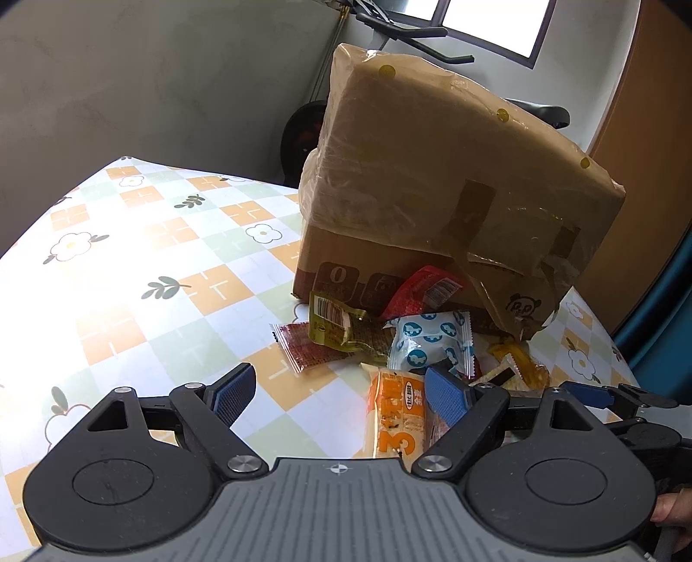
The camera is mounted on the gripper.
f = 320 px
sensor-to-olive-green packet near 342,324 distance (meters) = 0.29
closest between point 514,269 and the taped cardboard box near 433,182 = taped cardboard box near 433,182
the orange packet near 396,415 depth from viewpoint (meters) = 0.20
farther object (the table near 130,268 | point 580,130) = point 580,130
